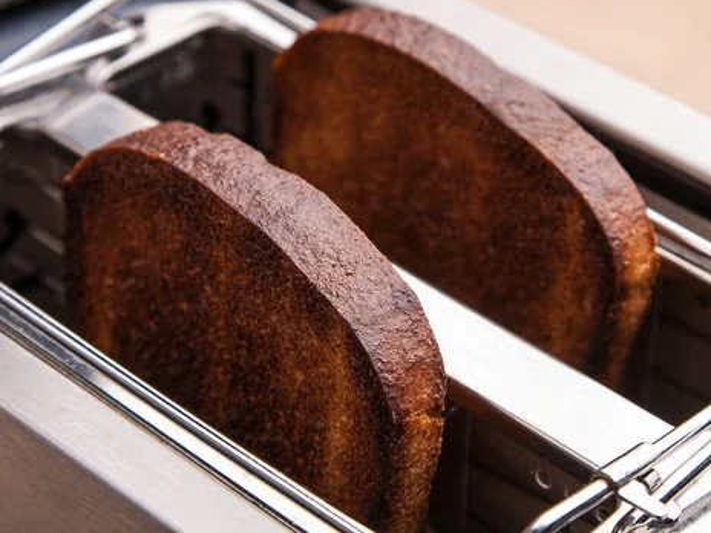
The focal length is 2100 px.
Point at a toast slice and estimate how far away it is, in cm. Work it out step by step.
Pixel: (258, 316)
Opposite edges: (86, 156), (432, 475)
Size in the image = √((432 − 86)² + (475 − 156)²) = 471 px
True size ≈ 9.5 cm
Distance = focal length × true size ÷ size in the image = 2100 × 9.5 ÷ 471 = 42.4 cm
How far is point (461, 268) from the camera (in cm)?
47.7
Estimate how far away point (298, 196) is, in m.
0.42
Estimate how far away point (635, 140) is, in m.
0.48
